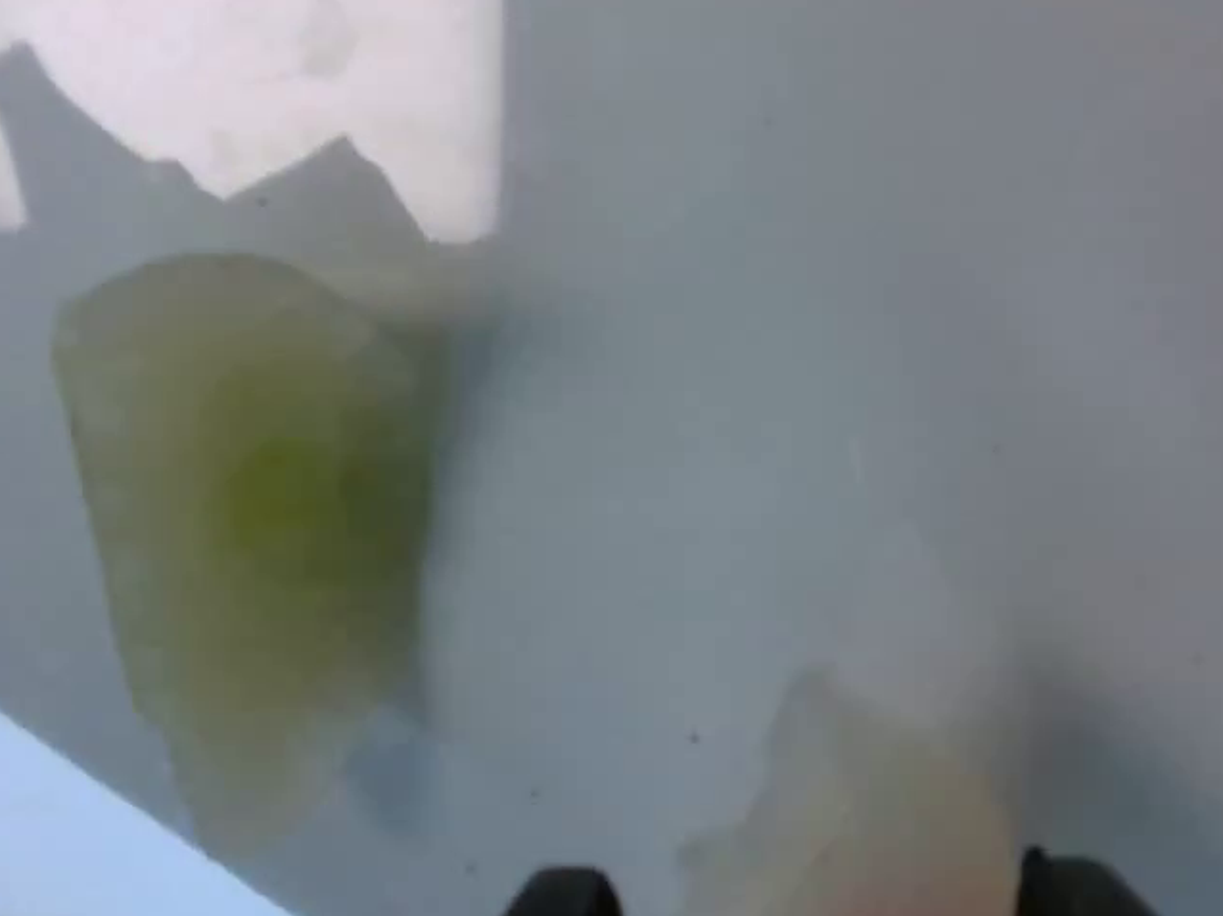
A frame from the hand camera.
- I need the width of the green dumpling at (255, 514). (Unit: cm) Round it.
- 4 cm, roughly.
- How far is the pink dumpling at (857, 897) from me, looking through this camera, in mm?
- 176 mm or so.
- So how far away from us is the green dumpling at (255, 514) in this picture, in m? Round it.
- It's about 0.18 m away.
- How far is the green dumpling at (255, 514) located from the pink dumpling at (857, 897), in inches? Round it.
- Somewhere around 3 in.
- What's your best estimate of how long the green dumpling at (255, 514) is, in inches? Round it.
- Looks like 2 in.
